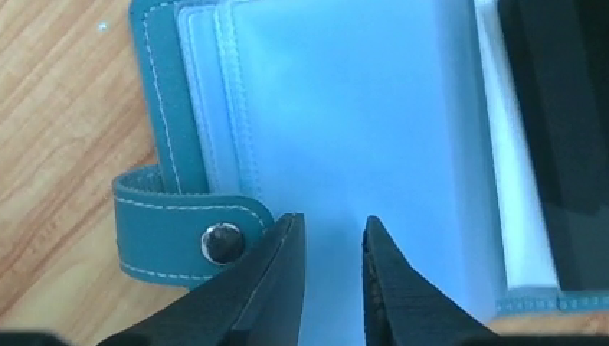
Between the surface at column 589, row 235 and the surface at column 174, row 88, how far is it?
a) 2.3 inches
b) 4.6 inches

b)

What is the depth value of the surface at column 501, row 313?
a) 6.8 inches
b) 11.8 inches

a)

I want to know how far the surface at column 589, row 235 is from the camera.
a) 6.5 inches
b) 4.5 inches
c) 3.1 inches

a)

